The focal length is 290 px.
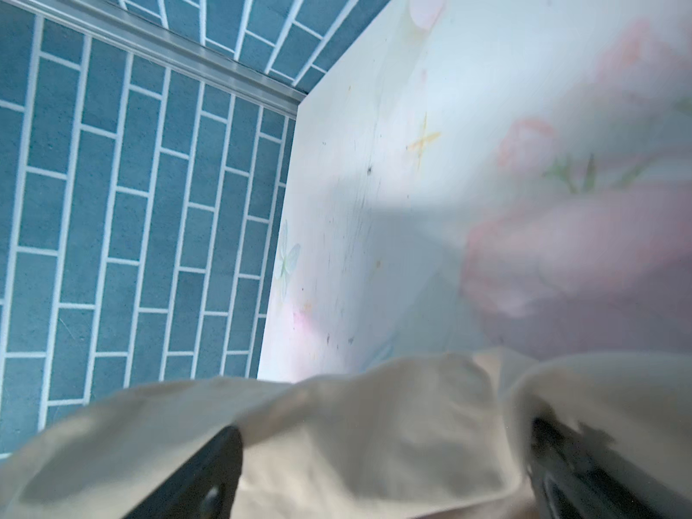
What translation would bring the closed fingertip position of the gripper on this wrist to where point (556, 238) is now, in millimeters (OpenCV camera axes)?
(62, -60, 0)

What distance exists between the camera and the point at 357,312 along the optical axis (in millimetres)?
211

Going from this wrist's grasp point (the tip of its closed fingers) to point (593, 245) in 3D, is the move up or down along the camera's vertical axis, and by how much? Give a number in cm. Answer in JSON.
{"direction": "up", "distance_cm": 5.8}

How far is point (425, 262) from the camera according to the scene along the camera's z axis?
15.1 centimetres

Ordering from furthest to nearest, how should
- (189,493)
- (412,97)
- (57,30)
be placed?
(57,30) > (412,97) > (189,493)

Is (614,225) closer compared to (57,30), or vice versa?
(614,225)

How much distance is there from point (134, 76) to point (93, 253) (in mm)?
220

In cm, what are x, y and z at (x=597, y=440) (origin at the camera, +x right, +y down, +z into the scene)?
(6.4, 4.3, 6.6)

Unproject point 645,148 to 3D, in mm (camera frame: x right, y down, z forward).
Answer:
(85, -30, 74)

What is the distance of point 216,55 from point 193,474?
1.577 ft

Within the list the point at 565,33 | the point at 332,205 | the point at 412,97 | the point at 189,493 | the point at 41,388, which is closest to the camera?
the point at 189,493

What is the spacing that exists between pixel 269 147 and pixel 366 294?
0.37m

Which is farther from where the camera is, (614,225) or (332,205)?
(332,205)

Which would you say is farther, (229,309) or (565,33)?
(229,309)

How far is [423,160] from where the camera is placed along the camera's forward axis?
0.542ft

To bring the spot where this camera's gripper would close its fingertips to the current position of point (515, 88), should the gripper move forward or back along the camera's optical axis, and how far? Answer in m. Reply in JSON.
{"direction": "forward", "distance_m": 0.024}

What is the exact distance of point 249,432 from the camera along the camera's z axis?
109mm

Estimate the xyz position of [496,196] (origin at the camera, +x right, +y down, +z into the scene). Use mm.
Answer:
(64, -25, 117)

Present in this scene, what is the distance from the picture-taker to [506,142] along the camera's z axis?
11.6 cm

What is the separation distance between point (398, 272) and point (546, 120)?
9.9 cm

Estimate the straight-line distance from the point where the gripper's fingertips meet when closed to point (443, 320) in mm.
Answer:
61

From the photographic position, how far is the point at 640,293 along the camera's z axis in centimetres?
7.0

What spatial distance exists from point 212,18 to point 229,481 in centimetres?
42.4

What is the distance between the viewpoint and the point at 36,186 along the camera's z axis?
39.7cm

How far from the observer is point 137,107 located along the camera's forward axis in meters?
0.42

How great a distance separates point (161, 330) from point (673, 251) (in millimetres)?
545

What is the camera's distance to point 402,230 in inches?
6.86
